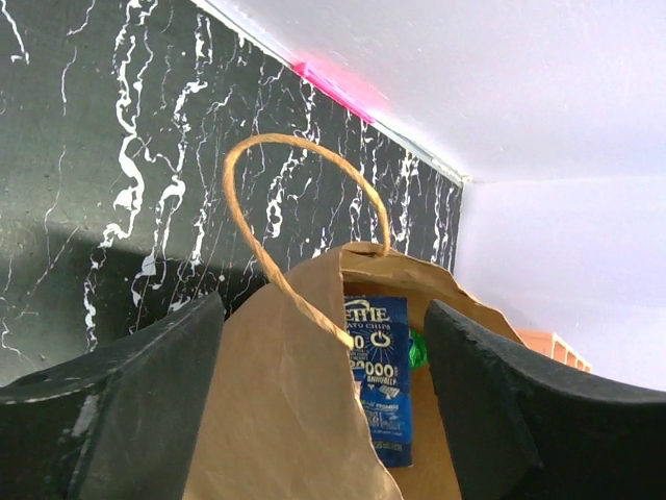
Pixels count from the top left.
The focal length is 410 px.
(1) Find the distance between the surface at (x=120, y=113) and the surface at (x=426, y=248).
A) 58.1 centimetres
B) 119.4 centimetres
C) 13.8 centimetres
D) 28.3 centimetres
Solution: A
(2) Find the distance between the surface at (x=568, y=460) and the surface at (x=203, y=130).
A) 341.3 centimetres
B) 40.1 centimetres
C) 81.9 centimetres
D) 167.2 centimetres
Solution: B
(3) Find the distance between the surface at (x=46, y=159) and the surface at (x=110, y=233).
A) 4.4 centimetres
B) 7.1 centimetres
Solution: B
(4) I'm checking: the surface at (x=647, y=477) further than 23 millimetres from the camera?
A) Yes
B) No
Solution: A
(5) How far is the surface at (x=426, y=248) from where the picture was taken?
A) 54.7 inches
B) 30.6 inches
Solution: B
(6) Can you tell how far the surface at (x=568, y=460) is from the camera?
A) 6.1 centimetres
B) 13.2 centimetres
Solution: A
